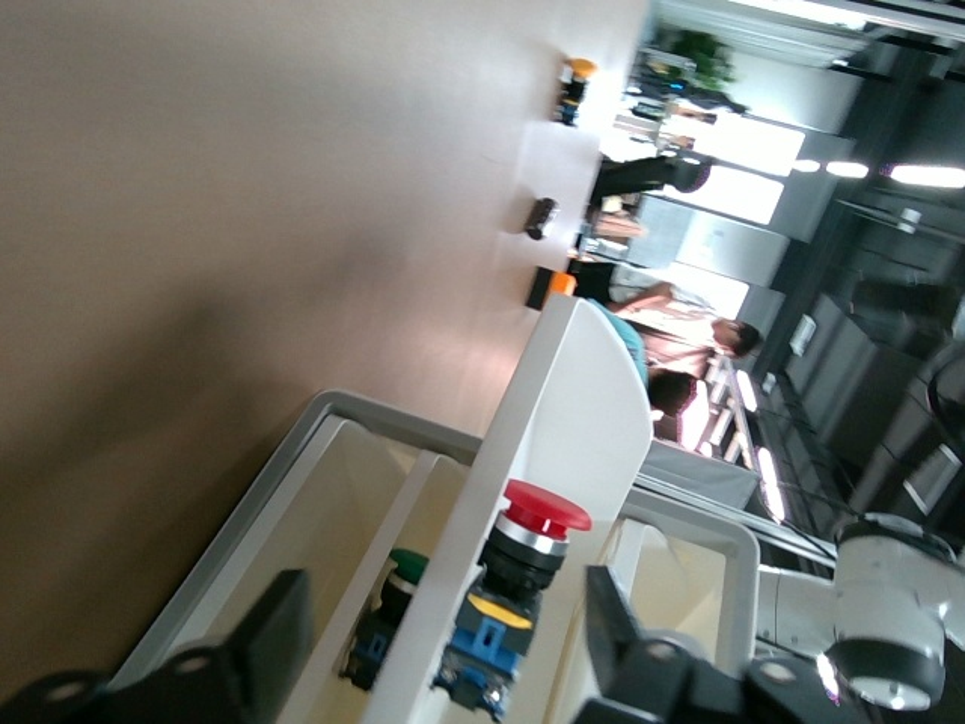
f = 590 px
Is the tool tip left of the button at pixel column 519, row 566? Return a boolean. True
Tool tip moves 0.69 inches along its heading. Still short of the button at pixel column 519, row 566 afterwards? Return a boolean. True
